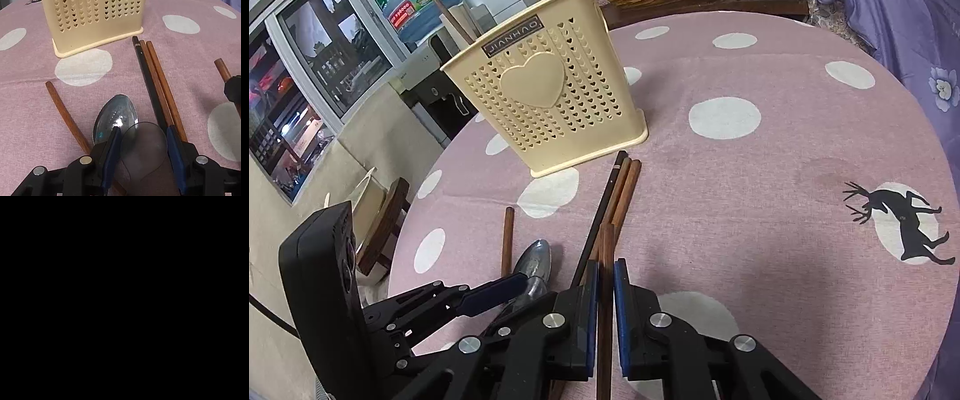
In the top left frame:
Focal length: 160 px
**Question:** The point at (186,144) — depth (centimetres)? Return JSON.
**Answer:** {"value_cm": 9.1}

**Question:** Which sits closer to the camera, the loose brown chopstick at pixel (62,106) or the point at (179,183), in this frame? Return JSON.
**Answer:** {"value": "point at (179,183)"}

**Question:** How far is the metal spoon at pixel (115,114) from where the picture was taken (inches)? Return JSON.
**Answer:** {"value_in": 5.1}

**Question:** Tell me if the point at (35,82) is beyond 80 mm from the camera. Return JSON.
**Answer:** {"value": true}

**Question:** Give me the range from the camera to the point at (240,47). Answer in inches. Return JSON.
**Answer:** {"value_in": 8.4}

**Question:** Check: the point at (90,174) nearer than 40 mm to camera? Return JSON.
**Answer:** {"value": false}

